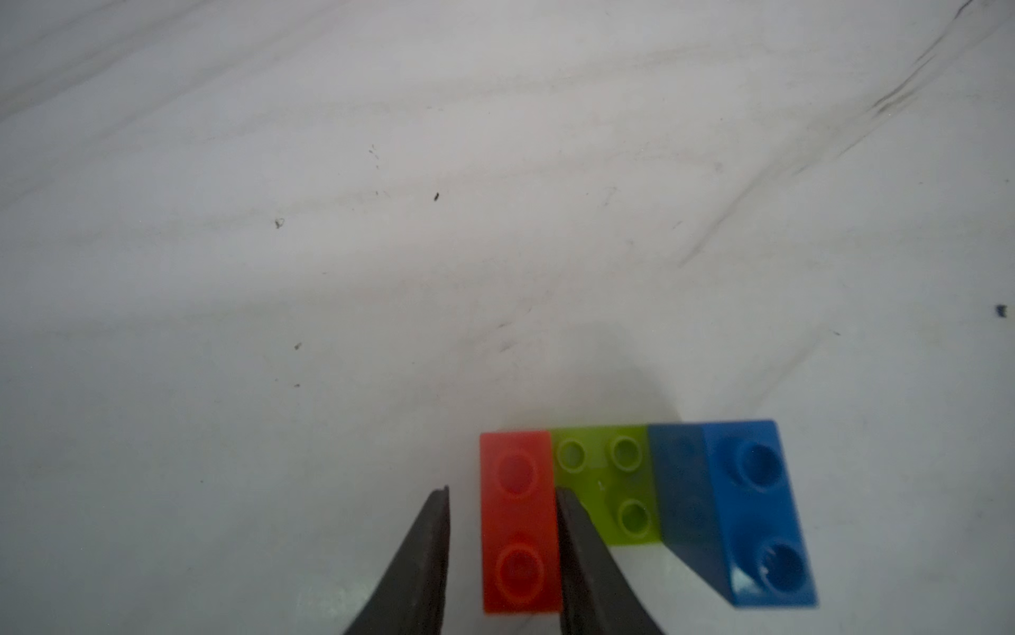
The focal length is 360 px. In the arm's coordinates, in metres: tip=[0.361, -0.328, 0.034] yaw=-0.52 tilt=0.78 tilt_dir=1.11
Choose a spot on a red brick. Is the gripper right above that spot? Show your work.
Red brick: pixel (516, 523)
Going straight down, the gripper lands at: (503, 510)
Gap right in the image ≈ 0.004 m
Gap up in the image ≈ 0.003 m
Image right, in the arm's axes = (cos(yaw), sin(yaw)) = (cos(-0.52), sin(-0.52)) = (0.868, -0.497)
Image up, in the arm's axes = (-sin(yaw), cos(yaw)) = (0.497, 0.868)
Move = gap right × image right + gap up × image up = 0.004 × (0.868, -0.497) + 0.003 × (0.497, 0.868) = (0.005, 0.001) m
New position = tip + move = (0.361, -0.328) + (0.005, 0.001) = (0.366, -0.327) m
Distance to move = √(0.005² + 0.001²) = 0.005 m
Lined up (within 0.02 m)? 0.005 < 0.02, so yes
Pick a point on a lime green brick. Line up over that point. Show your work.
Lime green brick: pixel (604, 483)
Going straight down, the gripper lands at: (503, 510)
Gap right in the image ≈ 0.029 m
Gap up in the image ≈ 0.006 m
Image right, in the arm's axes = (cos(yaw), sin(yaw)) = (cos(-0.52), sin(-0.52)) = (0.868, -0.497)
Image up, in the arm's axes = (-sin(yaw), cos(yaw)) = (0.497, 0.868)
Move = gap right × image right + gap up × image up = 0.029 × (0.868, -0.497) + 0.006 × (0.497, 0.868) = (0.028, -0.009) m
New position = tip + move = (0.361, -0.328) + (0.028, -0.009) = (0.389, -0.337) m
Distance to move = √(0.028² + (-0.009)²) = 0.029 m
Lined up before the move (within 0.02 m)? 0.029 ≥ 0.02, so no
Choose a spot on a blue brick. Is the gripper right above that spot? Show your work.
Blue brick: pixel (752, 511)
Going straight down, the gripper lands at: (503, 510)
Gap right in the image ≈ 0.049 m
Gap up in the image ≈ 0.005 m
Image right, in the arm's axes = (cos(yaw), sin(yaw)) = (cos(-0.52), sin(-0.52)) = (0.868, -0.497)
Image up, in the arm's axes = (-sin(yaw), cos(yaw)) = (0.497, 0.868)
Move = gap right × image right + gap up × image up = 0.049 × (0.868, -0.497) + 0.005 × (0.497, 0.868) = (0.045, -0.020) m
New position = tip + move = (0.361, -0.328) + (0.045, -0.020) = (0.406, -0.348) m
Distance to move = √(0.045² + (-0.020)²) = 0.049 m
Lined up (within 0.02 m)? 0.049 ≥ 0.02, so no
